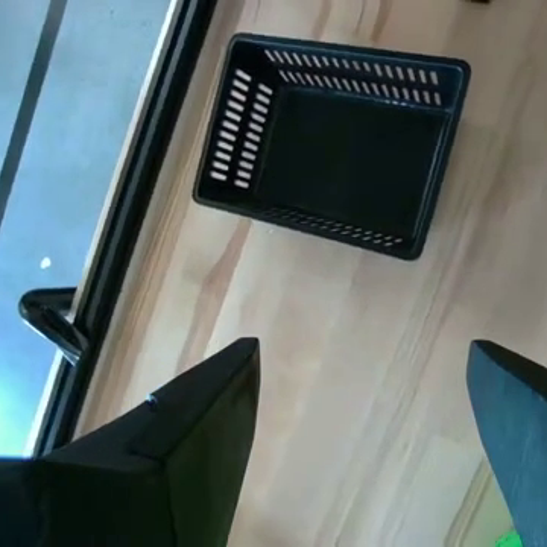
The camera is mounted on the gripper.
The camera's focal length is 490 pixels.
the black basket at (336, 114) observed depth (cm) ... 34.9
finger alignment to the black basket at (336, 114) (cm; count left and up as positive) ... 0.6, 4.5
